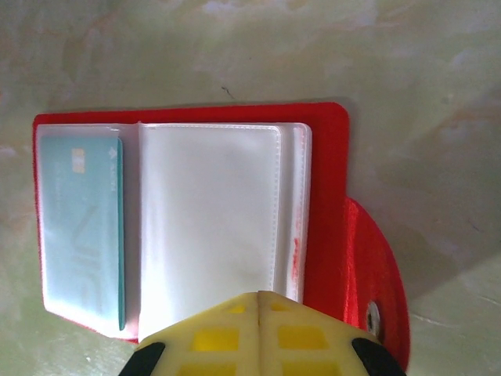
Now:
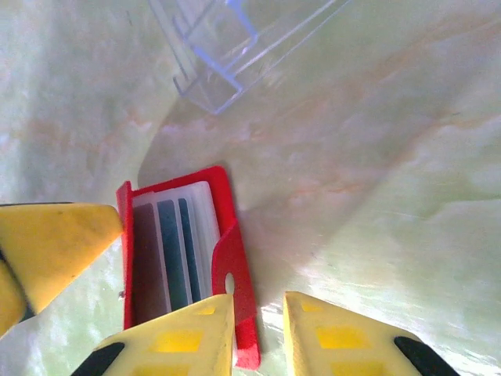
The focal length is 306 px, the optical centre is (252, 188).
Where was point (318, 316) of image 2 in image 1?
on the gripper
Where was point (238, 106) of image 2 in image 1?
out of view
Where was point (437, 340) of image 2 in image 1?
out of view
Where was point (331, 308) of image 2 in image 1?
on the gripper
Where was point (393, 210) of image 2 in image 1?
out of view
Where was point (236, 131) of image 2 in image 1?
[350, 11]
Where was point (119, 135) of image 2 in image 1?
[123, 17]
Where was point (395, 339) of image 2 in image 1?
on the gripper
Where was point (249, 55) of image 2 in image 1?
out of view
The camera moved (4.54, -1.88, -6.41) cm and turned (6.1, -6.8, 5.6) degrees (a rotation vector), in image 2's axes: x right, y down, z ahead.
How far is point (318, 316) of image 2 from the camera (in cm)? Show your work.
In image 1: it moves with the camera, so can't triangulate
Depth by eye ≈ 7.4 cm
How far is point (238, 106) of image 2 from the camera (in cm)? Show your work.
In image 1: out of view, so can't triangulate
Depth by eye ≈ 15.9 cm
